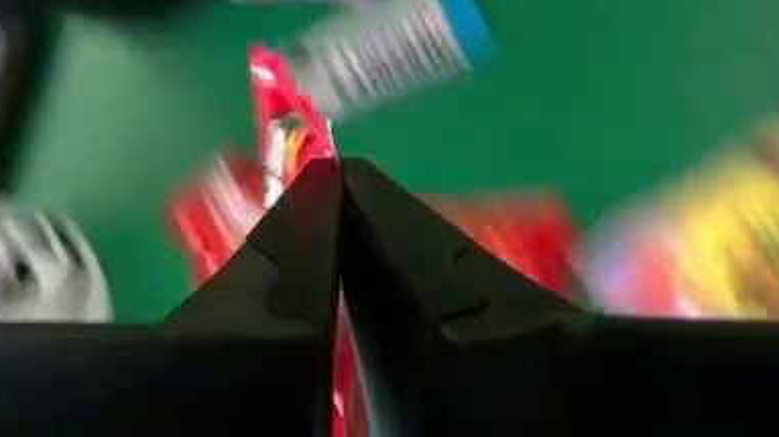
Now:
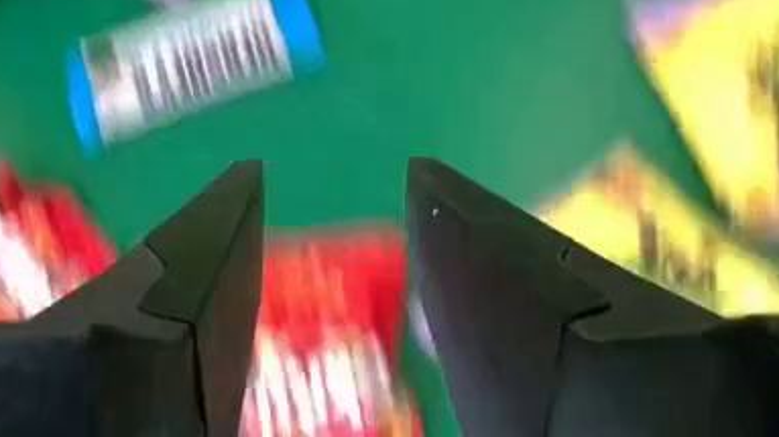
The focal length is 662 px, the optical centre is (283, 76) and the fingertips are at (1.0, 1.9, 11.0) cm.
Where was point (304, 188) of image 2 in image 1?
[480, 162]
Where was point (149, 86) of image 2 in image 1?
[342, 79]
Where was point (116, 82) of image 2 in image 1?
[314, 77]
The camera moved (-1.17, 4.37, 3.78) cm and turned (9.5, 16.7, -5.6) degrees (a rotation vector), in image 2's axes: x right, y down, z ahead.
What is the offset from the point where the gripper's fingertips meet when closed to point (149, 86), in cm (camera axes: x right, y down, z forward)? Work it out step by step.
In image 1: (342, 79)
Lens distortion: small
With the camera's turn undone = (342, 79) rotated by (-9.5, -16.7, 5.6) degrees = (140, 188)
Shift in y = 188 - 86 = 102 px
Pixels from centre = 188 - 76 = 112 px
Depth = (focal length × move down - pixels from centre × move ahead) / shift = (662 × 4.37 - 112 × 3.78) / 102 = (2892.94 - 423.36) / 102 = 2469.58 / 102 = 24.2 cm
Right of the camera = (x - centre x) × depth / focal length = (149 - 283) × 24.2 / 662 = -4.9 cm
Down from the camera = (y - centre y) × depth / focal length = (86 - 76) × 24.2 / 662 = 0.4 cm
From the fingertips = (right, down, depth) - fingertips = (-4.9, 0.4, 24.2) - (1.0, 1.9, 11.0) = (-5.9, -1.5, 13.2) cm
Between the fingers? no
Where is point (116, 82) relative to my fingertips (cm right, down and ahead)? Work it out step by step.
In image 1: (314, 77)
Lens distortion: small
With the camera's turn undone = (314, 77) rotated by (-9.5, -16.7, 5.6) degrees = (111, 184)
Shift in y = 184 - 82 = 102 px
Pixels from centre = 184 - 76 = 108 px
Depth = (focal length × move down - pixels from centre × move ahead) / shift = (662 × 4.37 - 108 × 3.78) / 102 = (2892.94 - 408.24) / 102 = 2484.7 / 102 = 24.4 cm
Right of the camera = (x - centre x) × depth / focal length = (116 - 283) × 24.4 / 662 = -6.2 cm
Down from the camera = (y - centre y) × depth / focal length = (82 - 76) × 24.4 / 662 = 0.2 cm
From the fingertips = (right, down, depth) - fingertips = (-6.2, 0.2, 24.4) - (1.0, 1.9, 11.0) = (-7.2, -1.7, 13.4) cm
Between the fingers? no
